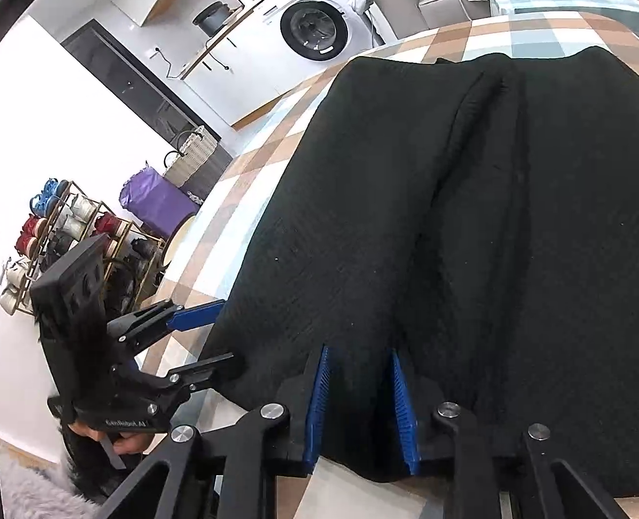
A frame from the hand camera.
the black knit garment at (514, 262) depth - 12.6 cm
point (485, 41) depth - 31.4 cm
point (552, 405) depth - 8.3 cm
point (495, 156) depth - 15.7 cm
